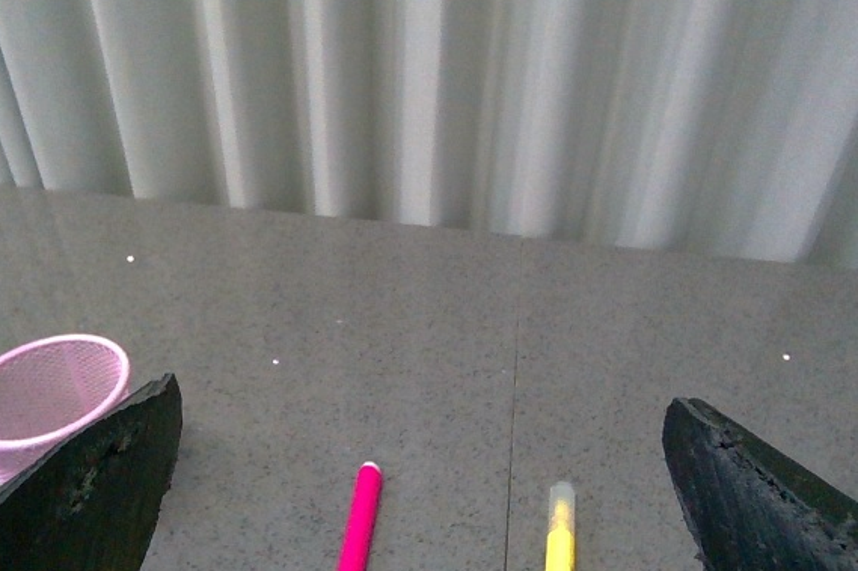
- To place a caption next to the pink cup outside the gap between the pink cup and the gripper, should it sit to the right or left of the pink cup?
- left
- Within the frame, could more equal-width items be lined up side by side to the right of the pink cup than to its left?
- yes
